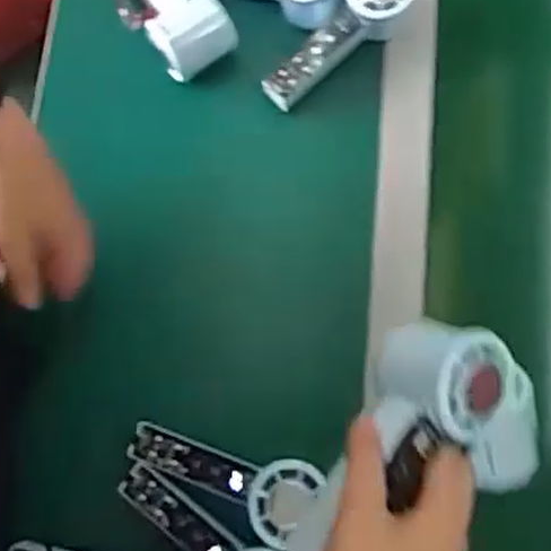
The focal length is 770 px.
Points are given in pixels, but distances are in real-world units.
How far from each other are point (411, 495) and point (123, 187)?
0.450 metres

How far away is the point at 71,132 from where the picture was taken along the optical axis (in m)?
0.740

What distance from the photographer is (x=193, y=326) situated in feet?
2.447

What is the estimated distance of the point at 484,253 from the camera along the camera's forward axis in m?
1.051

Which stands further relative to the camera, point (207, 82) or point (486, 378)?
point (207, 82)

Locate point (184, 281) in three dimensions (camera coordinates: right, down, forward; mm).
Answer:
(-89, 5, 753)

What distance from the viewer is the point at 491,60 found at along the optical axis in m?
1.077

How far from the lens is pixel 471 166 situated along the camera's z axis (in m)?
1.077

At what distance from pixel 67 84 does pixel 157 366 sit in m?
0.286

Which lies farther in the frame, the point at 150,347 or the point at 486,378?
the point at 150,347

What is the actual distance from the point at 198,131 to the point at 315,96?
120 mm

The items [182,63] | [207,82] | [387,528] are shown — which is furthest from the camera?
[207,82]

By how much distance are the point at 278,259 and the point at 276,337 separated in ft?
0.243

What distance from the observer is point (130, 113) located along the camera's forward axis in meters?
0.733

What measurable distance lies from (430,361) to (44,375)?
42.5 centimetres

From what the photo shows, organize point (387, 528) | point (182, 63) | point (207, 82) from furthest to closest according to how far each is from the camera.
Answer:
point (207, 82), point (182, 63), point (387, 528)

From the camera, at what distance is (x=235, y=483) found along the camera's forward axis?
555mm

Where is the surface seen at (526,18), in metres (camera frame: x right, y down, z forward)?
(0.358, -0.365, 1.060)

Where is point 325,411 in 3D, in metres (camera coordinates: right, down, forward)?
(0.045, 0.120, 0.709)

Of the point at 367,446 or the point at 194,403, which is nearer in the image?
the point at 367,446

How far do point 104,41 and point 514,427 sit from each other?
50.3 centimetres

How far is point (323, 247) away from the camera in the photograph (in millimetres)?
734

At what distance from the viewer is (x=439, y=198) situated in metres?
1.084
